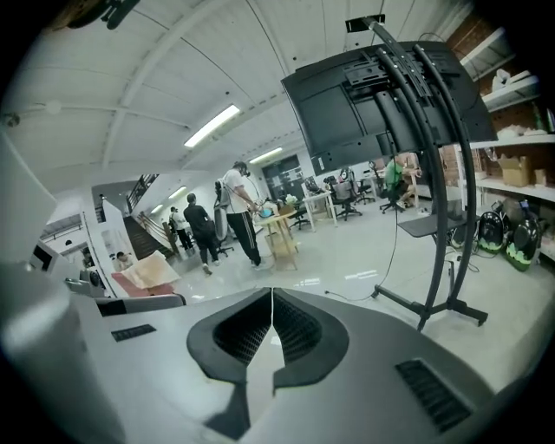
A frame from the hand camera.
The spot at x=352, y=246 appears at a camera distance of 168.2 centimeters.
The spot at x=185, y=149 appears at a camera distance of 257.1 centimeters.
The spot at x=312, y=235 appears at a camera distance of 262.4 centimeters.
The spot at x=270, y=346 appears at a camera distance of 77.4 centimeters.
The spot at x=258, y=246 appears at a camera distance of 302.3 centimeters.
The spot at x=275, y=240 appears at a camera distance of 213.2 centimeters.
